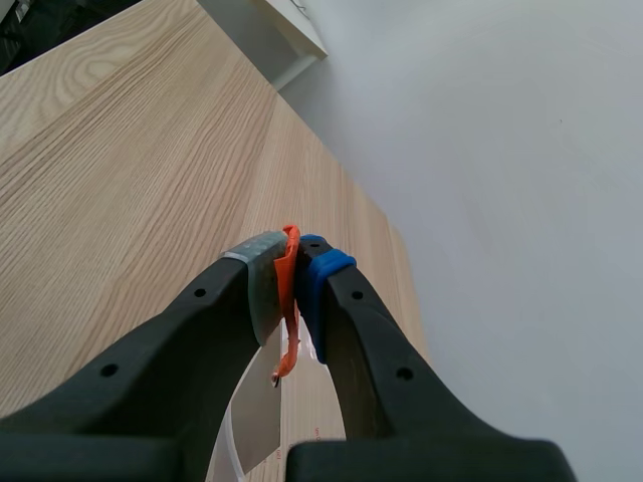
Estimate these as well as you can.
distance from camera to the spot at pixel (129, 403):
2 inches
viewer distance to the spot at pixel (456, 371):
40 inches
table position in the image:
(112, 192)
